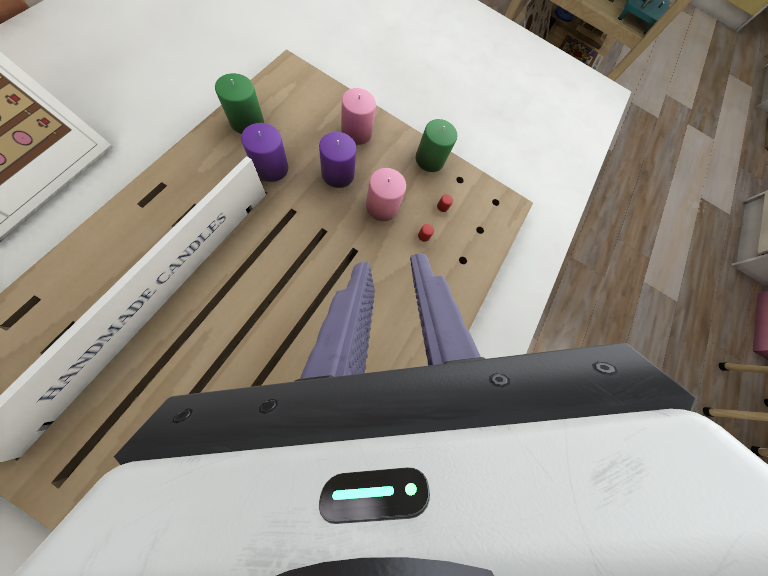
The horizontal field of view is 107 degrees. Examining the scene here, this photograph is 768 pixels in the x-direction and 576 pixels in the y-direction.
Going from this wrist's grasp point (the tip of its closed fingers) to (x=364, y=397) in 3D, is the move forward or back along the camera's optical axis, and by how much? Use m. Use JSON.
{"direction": "back", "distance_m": 0.137}

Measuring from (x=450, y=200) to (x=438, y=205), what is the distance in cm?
1.5

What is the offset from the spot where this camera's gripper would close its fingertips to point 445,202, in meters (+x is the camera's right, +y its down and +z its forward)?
(0.061, -0.082, 0.103)

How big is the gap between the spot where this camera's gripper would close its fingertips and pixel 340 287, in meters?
0.09

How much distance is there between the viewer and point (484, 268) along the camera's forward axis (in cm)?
31.2

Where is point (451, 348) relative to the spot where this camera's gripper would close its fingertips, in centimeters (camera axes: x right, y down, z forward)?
(1.7, 3.1, -10.9)

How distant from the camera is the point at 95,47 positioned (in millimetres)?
337

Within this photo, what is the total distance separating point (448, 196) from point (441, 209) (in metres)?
0.02

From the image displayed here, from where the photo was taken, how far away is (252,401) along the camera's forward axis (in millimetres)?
77

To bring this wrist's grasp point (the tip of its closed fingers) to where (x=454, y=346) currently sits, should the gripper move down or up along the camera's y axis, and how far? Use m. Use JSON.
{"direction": "down", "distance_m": 0.031}

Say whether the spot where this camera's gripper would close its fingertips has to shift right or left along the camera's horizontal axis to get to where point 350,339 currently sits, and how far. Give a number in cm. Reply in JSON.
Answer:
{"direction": "left", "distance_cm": 2.0}

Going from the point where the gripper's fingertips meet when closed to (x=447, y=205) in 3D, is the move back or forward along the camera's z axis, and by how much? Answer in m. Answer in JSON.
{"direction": "forward", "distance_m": 0.104}

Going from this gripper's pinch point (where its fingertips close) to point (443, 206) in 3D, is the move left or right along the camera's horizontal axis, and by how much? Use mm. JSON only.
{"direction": "right", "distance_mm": 59}

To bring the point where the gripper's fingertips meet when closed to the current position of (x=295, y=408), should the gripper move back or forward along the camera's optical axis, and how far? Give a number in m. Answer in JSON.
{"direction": "back", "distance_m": 0.136}

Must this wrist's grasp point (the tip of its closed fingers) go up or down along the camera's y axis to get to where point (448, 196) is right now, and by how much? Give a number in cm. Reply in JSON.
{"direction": "up", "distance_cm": 9.0}

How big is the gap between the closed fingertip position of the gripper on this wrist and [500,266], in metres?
0.16

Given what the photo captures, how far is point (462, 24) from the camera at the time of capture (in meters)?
0.45

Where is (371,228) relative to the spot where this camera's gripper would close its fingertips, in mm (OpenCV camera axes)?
(-19, -53, 97)

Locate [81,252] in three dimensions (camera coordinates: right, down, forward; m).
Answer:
(-0.269, -0.032, 0.255)
